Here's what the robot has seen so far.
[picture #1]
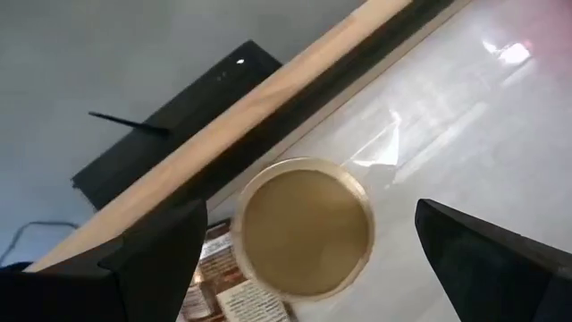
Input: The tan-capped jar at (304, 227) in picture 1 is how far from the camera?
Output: around 11.9 cm
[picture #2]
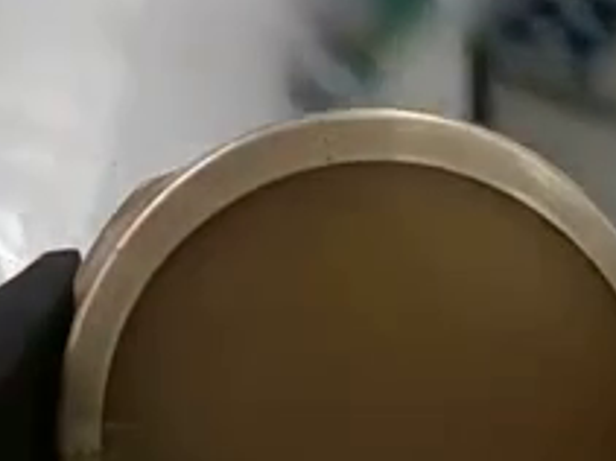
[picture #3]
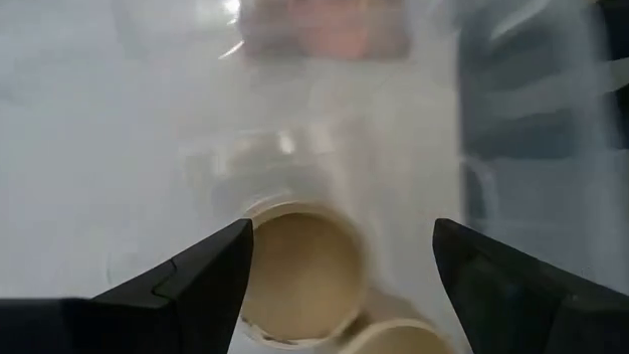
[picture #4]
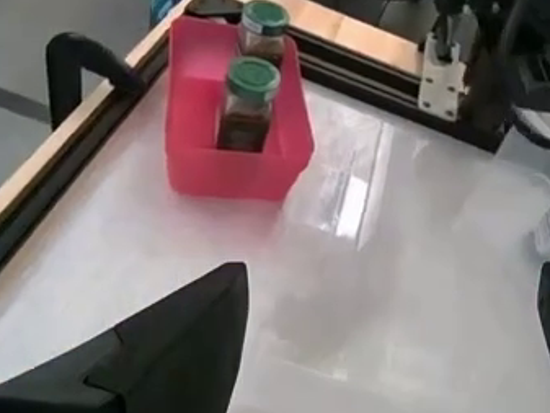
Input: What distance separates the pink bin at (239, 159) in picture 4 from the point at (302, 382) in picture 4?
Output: around 18.9 cm
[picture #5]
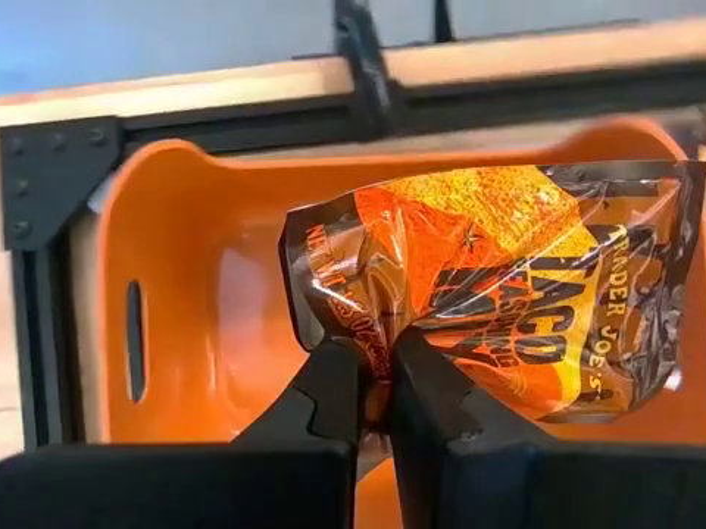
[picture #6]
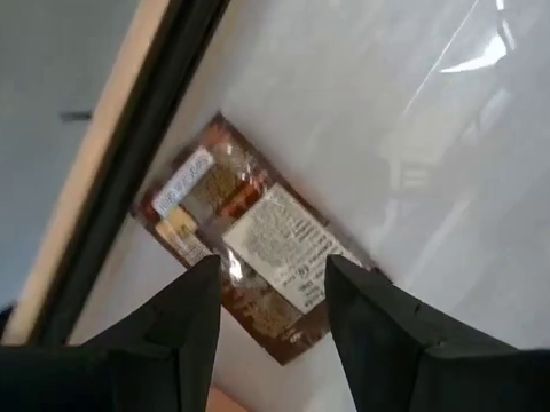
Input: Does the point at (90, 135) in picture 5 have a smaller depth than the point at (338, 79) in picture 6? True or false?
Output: false
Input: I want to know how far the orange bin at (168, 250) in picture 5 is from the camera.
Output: around 20.1 cm
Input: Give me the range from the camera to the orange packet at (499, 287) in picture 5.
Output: around 10.4 cm
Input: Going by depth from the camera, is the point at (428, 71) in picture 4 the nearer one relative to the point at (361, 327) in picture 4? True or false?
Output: false
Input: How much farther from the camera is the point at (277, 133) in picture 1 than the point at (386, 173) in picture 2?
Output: 14.1 cm
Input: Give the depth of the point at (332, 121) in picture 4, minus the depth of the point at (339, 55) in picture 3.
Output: 35.9 cm
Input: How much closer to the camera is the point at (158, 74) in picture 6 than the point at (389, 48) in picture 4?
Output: 54.0 cm
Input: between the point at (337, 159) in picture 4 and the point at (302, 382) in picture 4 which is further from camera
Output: the point at (337, 159) in picture 4
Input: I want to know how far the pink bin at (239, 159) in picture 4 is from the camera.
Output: around 45.7 cm
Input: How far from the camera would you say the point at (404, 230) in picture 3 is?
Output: around 26.2 cm
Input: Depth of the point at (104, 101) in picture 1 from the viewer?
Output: around 105.3 cm
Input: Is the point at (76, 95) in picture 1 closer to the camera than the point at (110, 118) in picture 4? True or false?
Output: false
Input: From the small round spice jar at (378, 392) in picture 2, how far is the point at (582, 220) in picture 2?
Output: around 2.4 cm
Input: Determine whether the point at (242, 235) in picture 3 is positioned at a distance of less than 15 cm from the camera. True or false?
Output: true
